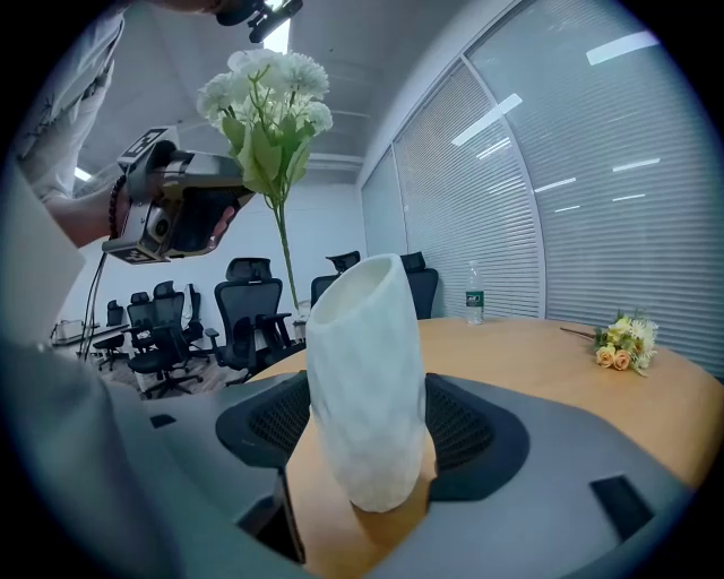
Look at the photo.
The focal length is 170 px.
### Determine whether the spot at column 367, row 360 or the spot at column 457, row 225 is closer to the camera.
The spot at column 367, row 360.

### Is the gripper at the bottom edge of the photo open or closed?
The gripper is open, with its two jaws apart.

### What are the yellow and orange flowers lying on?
On the wooden table

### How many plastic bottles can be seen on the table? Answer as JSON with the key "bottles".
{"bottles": 1}

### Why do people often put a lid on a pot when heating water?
A lid keeps the heat in, so the water boils sooner.

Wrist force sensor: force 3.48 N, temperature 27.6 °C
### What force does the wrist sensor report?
3.48 N

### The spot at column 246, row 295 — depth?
Approximately 1.09 meters.

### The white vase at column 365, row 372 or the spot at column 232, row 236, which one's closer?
The white vase at column 365, row 372.

